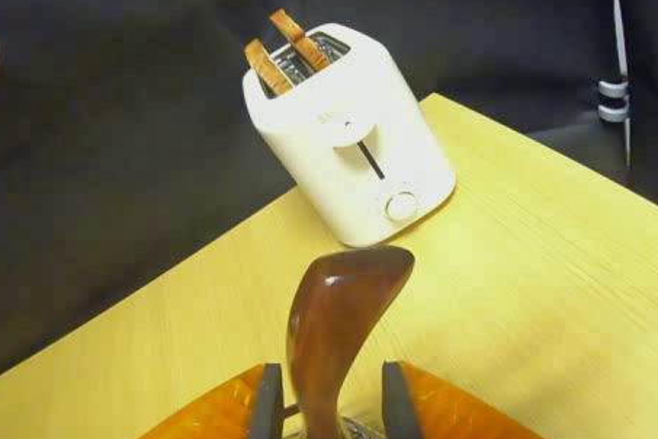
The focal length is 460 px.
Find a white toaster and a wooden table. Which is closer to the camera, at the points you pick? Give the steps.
White toaster: at (350, 135), depth ≈ 36.0 cm
Wooden table: at (615, 333), depth ≈ 23.7 cm
Depths: 23.7 < 36.0
Closer to the camera: wooden table
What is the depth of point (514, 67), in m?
0.560
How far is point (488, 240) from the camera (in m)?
0.361
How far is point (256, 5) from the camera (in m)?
0.479
